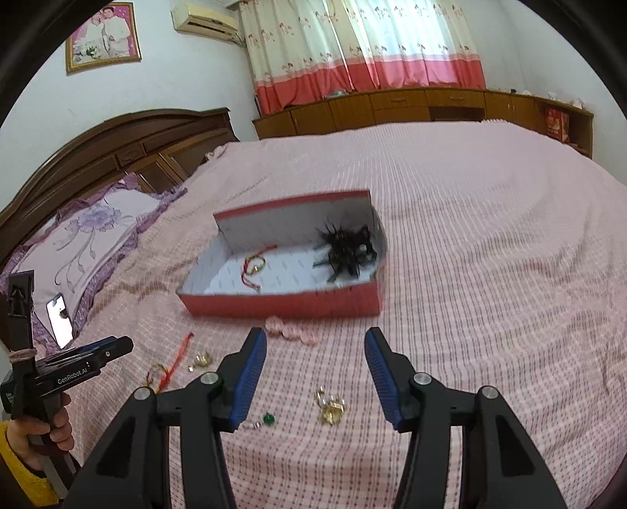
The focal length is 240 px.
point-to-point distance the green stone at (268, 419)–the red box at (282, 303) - 12.5 centimeters
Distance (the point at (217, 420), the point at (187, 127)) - 170.0 centimeters
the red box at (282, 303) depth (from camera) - 26.0 centimeters
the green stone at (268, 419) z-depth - 17.6 centimeters
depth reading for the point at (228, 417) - 6.2 centimeters
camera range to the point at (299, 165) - 78.2 centimeters
